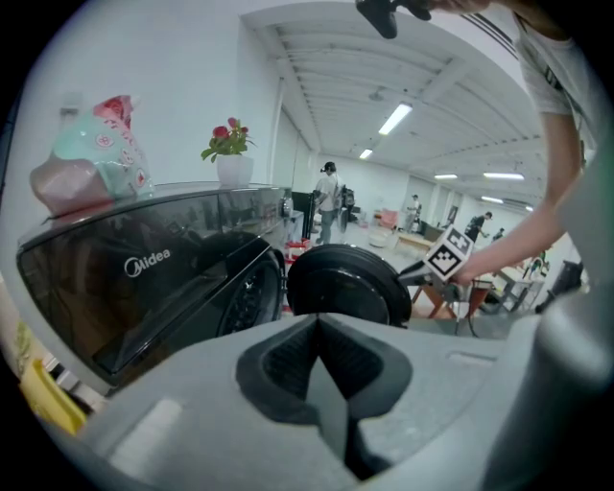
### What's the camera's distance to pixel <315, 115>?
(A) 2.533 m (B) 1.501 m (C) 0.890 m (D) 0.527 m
A

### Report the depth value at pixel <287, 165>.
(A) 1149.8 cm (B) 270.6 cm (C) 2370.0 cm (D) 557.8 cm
B

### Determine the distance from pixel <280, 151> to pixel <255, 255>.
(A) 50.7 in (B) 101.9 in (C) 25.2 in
B

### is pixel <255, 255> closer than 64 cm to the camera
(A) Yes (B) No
A

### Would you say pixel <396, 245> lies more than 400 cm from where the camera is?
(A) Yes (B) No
B

